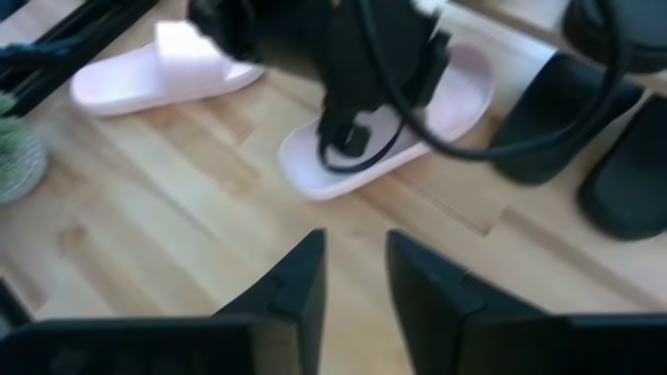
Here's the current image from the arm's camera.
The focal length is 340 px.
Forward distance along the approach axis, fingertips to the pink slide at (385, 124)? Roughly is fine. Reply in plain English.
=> Something like 23 cm.
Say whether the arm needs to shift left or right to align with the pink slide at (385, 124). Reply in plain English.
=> Looks like right.
